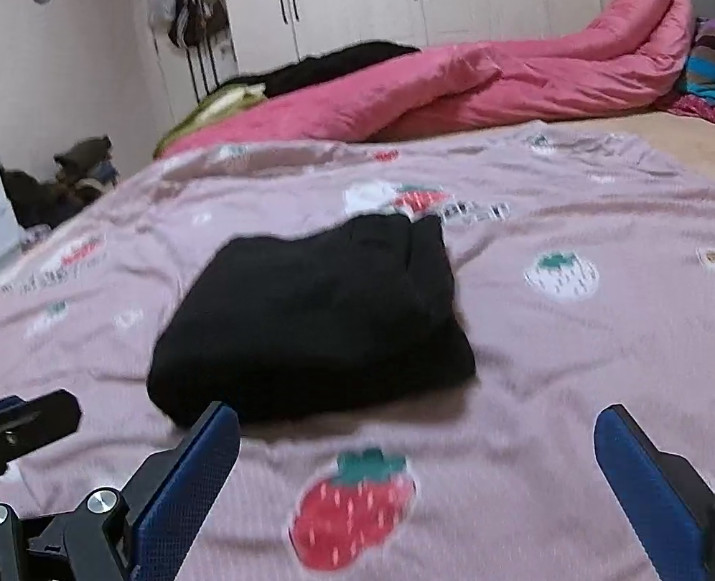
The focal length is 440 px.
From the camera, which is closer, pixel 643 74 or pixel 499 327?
pixel 499 327

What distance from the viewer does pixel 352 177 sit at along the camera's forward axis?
2.281ft

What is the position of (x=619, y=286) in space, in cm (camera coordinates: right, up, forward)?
(20.0, 0.2, 29.6)

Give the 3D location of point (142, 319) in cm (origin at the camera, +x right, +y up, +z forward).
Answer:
(-22.6, -3.0, 42.1)

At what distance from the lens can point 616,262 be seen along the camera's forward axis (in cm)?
32.5

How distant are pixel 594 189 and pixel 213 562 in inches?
20.63

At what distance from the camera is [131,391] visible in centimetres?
31.8

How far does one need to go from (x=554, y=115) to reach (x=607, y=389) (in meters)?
0.948

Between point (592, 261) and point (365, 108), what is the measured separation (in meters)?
0.690

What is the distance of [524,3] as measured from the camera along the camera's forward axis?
2.177 metres

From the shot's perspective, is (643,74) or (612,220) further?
(643,74)

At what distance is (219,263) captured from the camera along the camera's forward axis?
1.175ft

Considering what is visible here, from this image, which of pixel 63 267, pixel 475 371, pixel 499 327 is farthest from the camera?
pixel 63 267

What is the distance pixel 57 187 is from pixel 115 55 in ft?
5.245

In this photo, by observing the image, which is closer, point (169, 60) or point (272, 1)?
point (272, 1)

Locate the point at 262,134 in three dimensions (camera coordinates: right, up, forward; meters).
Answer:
(-0.215, 0.337, 0.908)

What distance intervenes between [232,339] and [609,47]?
138.4 centimetres

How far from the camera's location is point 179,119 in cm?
320.0

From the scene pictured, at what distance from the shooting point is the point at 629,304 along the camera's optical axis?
0.900 feet

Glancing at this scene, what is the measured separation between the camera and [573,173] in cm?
53.5

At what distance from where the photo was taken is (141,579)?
0.058 meters

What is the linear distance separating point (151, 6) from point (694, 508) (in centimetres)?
388.6

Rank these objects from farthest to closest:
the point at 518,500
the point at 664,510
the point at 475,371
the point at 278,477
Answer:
the point at 475,371 > the point at 278,477 > the point at 518,500 > the point at 664,510
